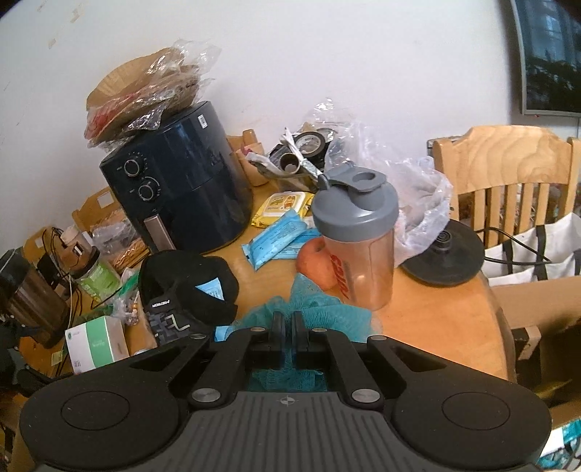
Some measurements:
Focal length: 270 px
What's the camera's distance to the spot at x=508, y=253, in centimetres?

About 42 cm.

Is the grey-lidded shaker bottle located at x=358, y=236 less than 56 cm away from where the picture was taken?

Yes.

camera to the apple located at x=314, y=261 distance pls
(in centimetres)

About 37 cm.

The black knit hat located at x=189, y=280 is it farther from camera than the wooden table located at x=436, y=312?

Yes.

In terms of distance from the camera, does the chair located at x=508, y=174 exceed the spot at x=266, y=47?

No.

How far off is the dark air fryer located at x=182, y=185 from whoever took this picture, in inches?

About 17 in.

